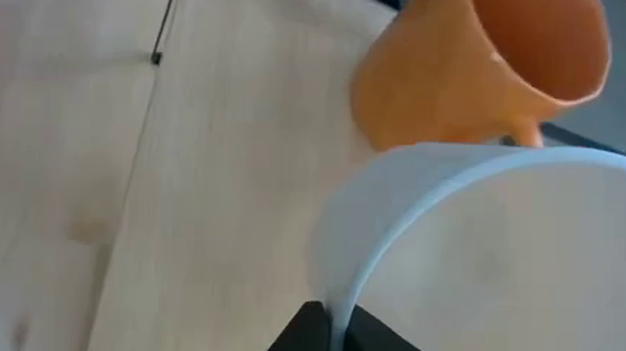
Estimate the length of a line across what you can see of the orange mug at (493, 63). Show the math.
Actual size ≈ 11.5 cm
Opposite edges: (358, 67), (609, 61)
Size in the image = sqrt((609 - 358)^2 + (67 - 61)^2) = 251 px
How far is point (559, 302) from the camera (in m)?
0.142
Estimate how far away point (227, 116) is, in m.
0.231
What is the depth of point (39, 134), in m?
0.329
